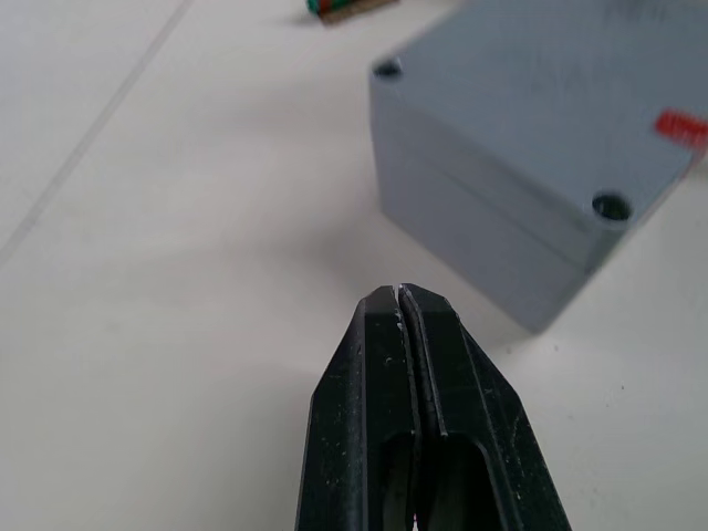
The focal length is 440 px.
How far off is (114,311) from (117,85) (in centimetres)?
13.0

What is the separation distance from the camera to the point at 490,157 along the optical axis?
0.099m

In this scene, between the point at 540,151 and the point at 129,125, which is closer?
the point at 540,151

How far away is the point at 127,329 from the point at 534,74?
0.151 meters

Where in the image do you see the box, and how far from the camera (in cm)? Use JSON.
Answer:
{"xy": [476, 238], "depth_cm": 12.5}

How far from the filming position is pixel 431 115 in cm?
10.5

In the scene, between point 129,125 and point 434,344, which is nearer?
point 434,344

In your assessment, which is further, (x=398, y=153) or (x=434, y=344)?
(x=398, y=153)

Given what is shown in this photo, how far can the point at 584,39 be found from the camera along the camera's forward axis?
0.378 ft

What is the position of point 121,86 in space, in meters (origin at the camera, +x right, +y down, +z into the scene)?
(-0.120, -0.091, 0.219)

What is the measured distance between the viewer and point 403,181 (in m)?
0.135

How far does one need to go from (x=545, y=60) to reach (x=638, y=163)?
0.126ft

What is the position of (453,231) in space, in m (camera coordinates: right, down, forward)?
(0.030, -0.010, 0.132)

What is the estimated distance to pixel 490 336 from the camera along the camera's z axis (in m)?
0.137

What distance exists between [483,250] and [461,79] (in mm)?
47

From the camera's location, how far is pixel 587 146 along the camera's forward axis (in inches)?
3.83

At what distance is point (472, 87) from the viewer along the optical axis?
4.32 inches

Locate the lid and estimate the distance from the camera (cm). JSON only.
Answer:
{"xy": [531, 100], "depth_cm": 10.6}

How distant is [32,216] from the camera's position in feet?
0.605
